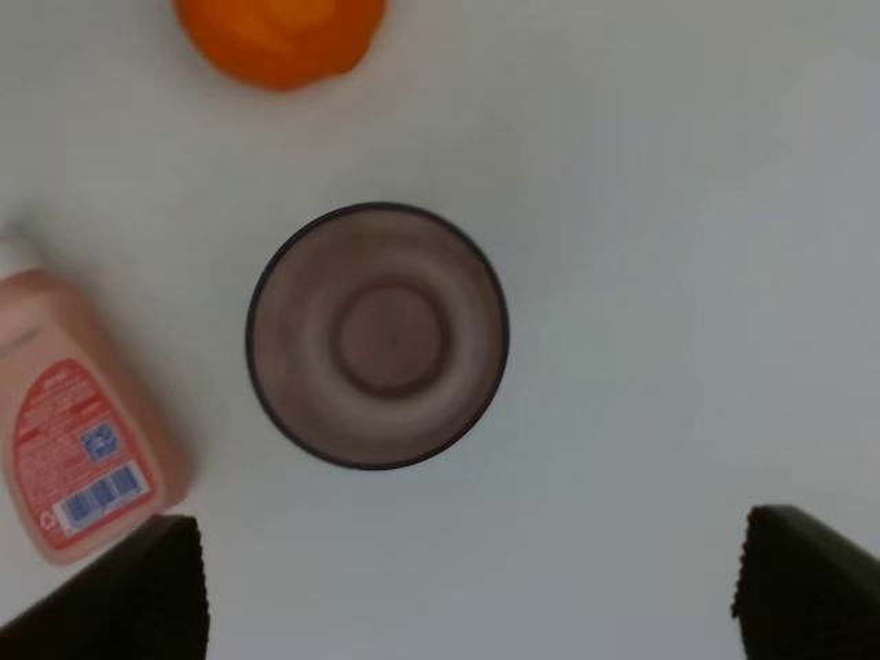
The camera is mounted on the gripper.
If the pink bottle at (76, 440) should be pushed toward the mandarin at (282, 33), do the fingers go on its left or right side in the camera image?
left
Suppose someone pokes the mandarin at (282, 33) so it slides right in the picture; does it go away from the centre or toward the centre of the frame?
toward the centre
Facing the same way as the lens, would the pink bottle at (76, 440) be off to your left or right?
left
